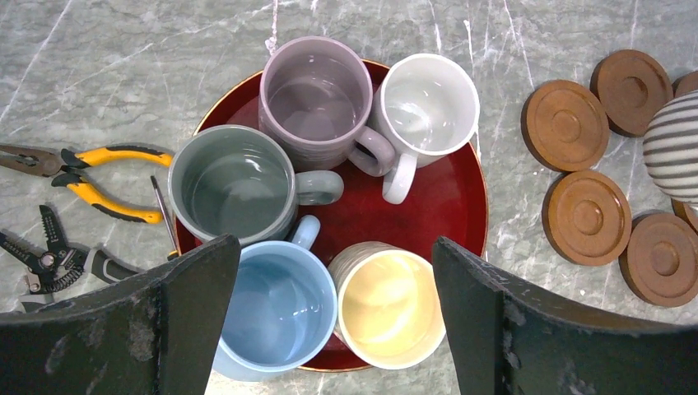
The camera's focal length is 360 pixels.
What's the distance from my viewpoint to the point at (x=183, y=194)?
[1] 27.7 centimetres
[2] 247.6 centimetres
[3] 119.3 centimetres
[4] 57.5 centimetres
[1]
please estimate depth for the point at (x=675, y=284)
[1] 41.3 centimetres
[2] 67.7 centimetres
[1]
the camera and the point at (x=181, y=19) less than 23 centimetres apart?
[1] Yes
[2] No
[2]
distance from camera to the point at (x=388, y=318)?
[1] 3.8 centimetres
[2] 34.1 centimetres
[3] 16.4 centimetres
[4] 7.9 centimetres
[2]
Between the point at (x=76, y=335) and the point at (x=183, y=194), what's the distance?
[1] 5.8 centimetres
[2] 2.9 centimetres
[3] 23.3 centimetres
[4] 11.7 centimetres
[3]
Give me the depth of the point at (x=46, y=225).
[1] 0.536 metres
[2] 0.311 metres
[2]
